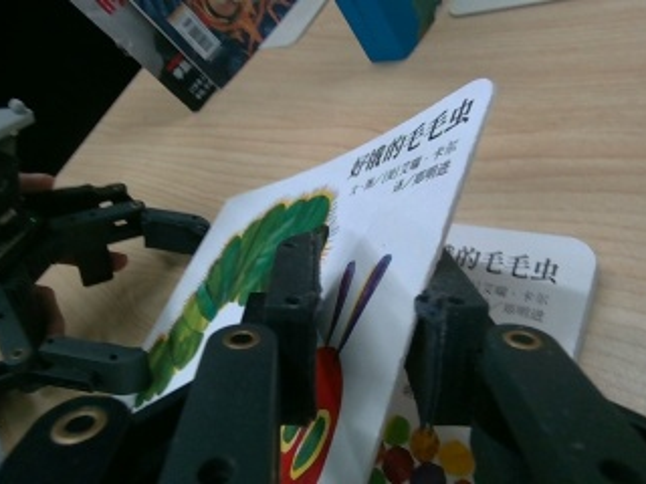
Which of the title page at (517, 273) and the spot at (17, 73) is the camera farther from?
The spot at (17, 73).
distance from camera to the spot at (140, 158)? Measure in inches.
15.3 in.
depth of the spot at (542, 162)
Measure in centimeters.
16.7 cm.
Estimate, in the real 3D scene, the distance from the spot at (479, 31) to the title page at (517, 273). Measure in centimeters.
14.4 cm.
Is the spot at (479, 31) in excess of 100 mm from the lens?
Yes.
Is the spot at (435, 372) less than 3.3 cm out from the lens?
No.
